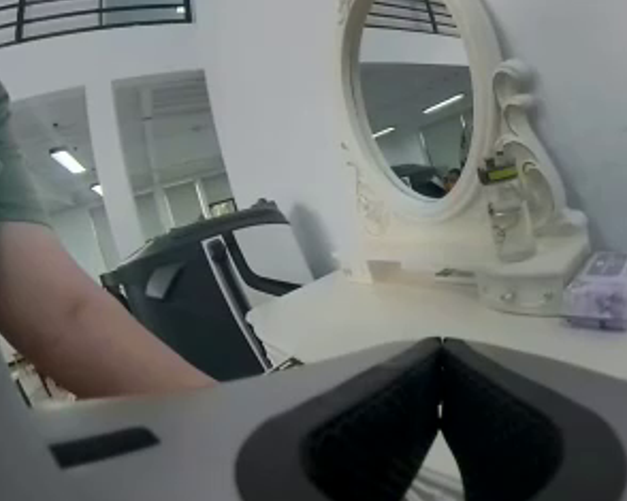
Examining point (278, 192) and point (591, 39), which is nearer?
point (591, 39)

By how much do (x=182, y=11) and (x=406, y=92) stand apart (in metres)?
3.08

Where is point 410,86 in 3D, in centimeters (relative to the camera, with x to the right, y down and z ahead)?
(21.7, -40.0, 69.8)

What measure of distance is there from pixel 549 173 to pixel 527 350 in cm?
30.0

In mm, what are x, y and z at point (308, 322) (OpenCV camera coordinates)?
(-16, 176, 828)

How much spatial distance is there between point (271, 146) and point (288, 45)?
1.842ft

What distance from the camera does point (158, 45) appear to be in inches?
98.97

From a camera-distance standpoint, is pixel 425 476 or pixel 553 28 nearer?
pixel 425 476

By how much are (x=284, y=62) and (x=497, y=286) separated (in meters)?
1.22

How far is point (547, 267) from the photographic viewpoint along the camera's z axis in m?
0.40

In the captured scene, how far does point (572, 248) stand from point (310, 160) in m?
1.07

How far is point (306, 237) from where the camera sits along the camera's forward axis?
1.64 m

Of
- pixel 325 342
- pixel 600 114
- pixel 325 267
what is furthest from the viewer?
pixel 325 267

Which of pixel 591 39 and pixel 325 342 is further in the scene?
pixel 325 342

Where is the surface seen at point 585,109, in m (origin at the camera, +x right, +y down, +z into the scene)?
(0.430, -0.222, 0.361)

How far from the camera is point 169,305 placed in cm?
114.6

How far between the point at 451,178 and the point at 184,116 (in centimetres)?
398.7

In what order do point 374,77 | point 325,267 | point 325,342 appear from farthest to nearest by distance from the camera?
point 325,267
point 374,77
point 325,342

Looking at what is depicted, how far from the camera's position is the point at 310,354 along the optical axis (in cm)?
66.6

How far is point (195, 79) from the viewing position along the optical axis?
9.396ft

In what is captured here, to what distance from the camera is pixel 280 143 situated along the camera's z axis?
1.54m

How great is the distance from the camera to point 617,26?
0.26m

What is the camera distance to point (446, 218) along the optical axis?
2.265ft
